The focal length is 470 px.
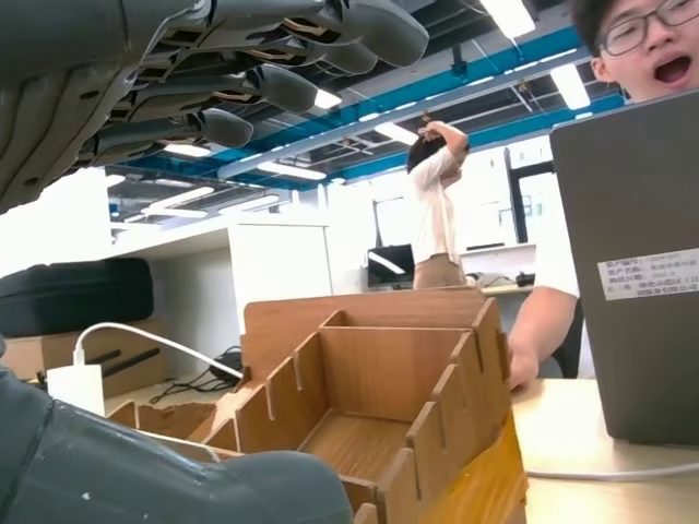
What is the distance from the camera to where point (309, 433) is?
0.813 ft

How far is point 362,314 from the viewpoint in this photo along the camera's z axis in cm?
26.7

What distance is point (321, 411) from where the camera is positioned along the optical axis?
0.258 m

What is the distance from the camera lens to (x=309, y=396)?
25.1cm
